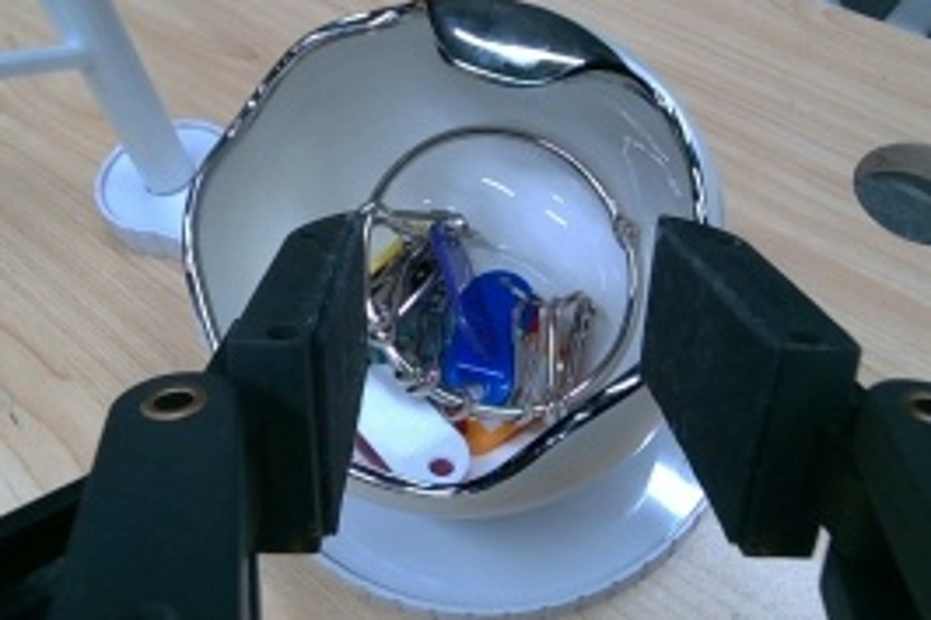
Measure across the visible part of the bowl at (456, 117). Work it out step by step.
True size ≈ 13.5 cm
Opposite edges: (283, 55), (650, 440)
Size in the image = √((650 − 283)² + (440 − 55)²) = 532 px
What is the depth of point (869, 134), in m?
0.30
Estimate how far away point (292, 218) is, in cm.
22.6
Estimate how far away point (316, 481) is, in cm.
7.7
